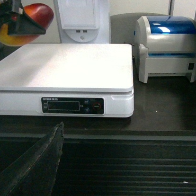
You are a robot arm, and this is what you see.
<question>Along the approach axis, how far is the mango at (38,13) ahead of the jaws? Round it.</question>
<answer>27 centimeters ahead.</answer>
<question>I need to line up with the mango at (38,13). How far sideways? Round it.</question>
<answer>My estimate is 16 centimeters left.</answer>
